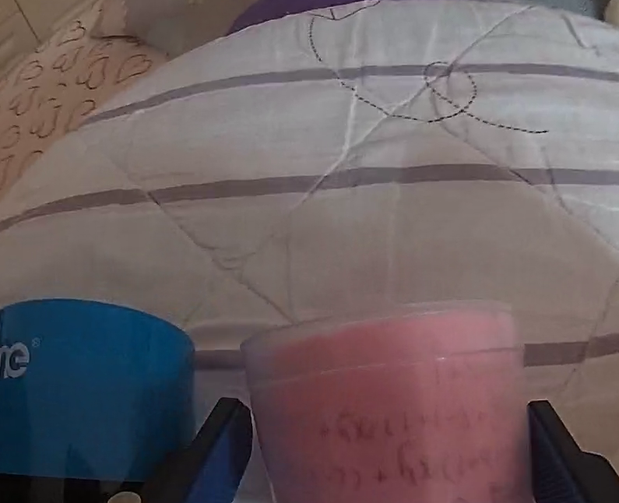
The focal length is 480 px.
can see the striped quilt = Yes
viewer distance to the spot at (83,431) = 9.0 centimeters
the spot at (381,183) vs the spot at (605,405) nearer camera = The spot at (605,405)
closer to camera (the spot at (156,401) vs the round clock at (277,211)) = Not in this picture
